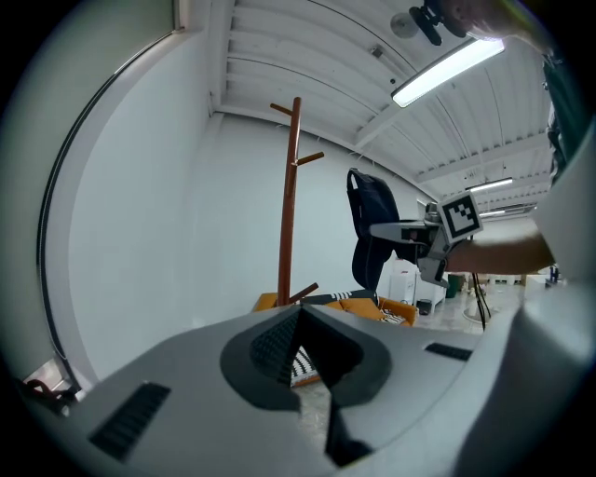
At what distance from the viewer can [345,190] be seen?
1.757 m

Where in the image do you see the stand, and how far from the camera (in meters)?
(291, 206), 0.357 meters

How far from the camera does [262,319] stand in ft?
0.267

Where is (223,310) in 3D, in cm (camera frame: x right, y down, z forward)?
(-71.5, 68.5, 115.8)

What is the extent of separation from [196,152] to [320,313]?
1.714 meters

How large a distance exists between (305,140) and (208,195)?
1.361m

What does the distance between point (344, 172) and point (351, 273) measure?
1357mm

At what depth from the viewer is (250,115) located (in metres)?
1.282

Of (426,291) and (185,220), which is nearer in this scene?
(185,220)

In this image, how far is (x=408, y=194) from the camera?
242.3 centimetres

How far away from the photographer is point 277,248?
1397 millimetres

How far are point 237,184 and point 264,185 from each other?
0.264 meters

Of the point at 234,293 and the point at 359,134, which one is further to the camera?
the point at 359,134

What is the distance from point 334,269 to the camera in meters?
1.616

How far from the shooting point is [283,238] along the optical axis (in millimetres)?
346

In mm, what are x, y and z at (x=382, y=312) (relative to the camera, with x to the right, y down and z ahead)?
(1030, 918, 1480)

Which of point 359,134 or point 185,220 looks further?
point 359,134

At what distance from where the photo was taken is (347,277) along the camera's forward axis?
168.0 centimetres

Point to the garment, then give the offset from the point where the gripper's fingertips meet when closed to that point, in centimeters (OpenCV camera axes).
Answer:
(372, 238), offset (14.0, -5.5, 15.8)
